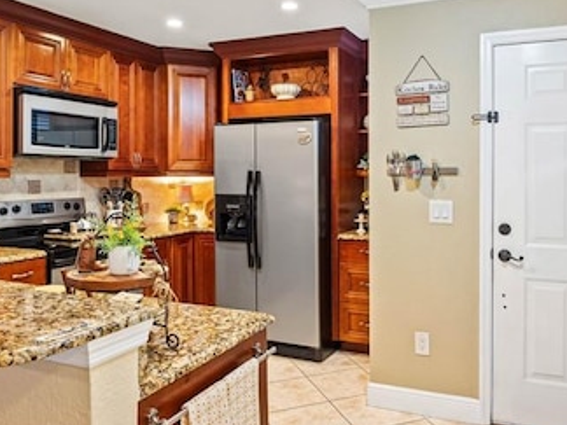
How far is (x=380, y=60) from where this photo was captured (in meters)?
2.91

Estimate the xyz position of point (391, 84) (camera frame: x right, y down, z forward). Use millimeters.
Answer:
(607, -717, 2889)

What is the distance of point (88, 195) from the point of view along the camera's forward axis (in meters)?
4.32

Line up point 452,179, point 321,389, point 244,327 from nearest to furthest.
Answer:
point 244,327 < point 452,179 < point 321,389

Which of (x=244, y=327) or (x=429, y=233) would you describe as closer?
(x=244, y=327)

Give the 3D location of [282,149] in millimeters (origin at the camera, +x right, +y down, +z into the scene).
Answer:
(3, -462, 3835)

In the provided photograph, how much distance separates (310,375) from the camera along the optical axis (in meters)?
3.62

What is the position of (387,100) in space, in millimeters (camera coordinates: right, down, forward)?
(589, -631, 2907)

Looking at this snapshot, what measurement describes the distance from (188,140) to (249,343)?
124 inches

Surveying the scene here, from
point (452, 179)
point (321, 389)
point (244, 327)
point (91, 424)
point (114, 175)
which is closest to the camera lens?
point (91, 424)

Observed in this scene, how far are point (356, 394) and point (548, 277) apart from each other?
53.1 inches

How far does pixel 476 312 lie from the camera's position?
2.78 metres

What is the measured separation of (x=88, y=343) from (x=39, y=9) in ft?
10.0

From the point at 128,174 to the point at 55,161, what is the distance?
523mm

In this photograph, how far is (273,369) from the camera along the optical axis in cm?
373

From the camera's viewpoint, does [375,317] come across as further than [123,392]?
Yes

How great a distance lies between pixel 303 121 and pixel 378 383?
180 cm

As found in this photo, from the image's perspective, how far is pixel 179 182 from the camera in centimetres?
499

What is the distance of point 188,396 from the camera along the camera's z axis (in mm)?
1347

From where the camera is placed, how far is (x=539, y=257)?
103 inches

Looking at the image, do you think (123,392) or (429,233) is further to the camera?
(429,233)

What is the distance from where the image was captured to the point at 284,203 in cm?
386

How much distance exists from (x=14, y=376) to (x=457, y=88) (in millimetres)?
2359
